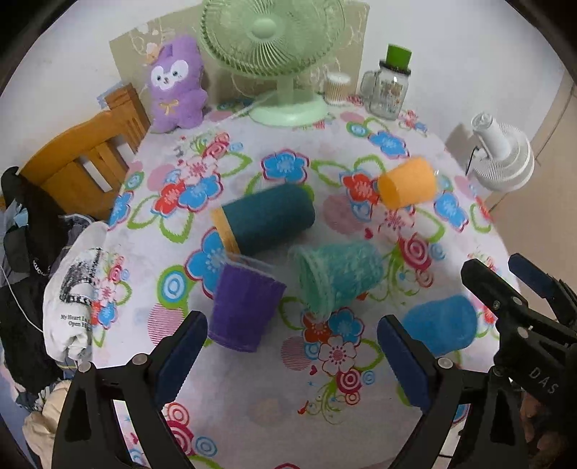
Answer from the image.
| closer: the orange cup @ (411,183) or the blue cup @ (445,324) | The blue cup. |
| the purple cup @ (247,297) z distance from camera | 7.2 in. |
| the purple cup @ (247,297) width, estimated | 2.1 in. |
